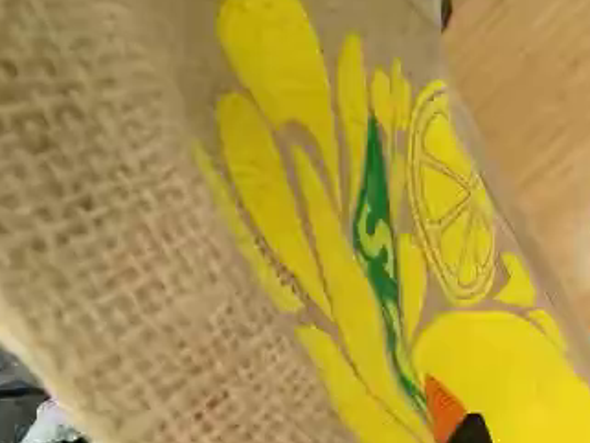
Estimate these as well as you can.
The surface at 563,70 lies at roughly 0.499 m from the camera.
The distance between the camera and the surface at 528,103 comes out to 0.517 m.
A string stretched from the surface at 563,70 to the surface at 528,103 would measure 0.050 m.
The picture puts the surface at 458,34 at a depth of 0.564 m.
In this image, the depth of the surface at 517,41 is roughly 0.529 m.
The distance separating the surface at 517,41 and the surface at 458,34 is roughly 0.072 m.
